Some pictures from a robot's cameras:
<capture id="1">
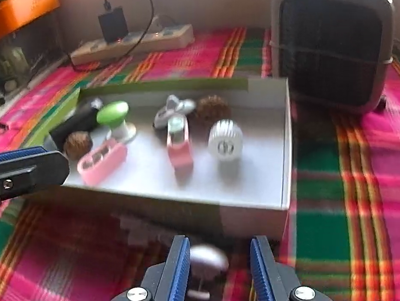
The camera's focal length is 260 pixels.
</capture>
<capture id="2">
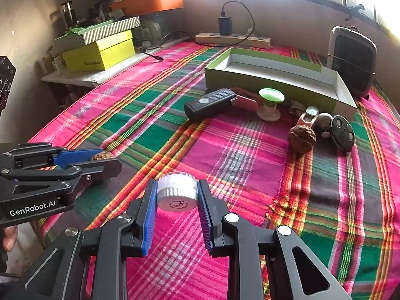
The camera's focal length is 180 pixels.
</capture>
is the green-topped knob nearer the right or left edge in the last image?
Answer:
right
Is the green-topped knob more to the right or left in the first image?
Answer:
left
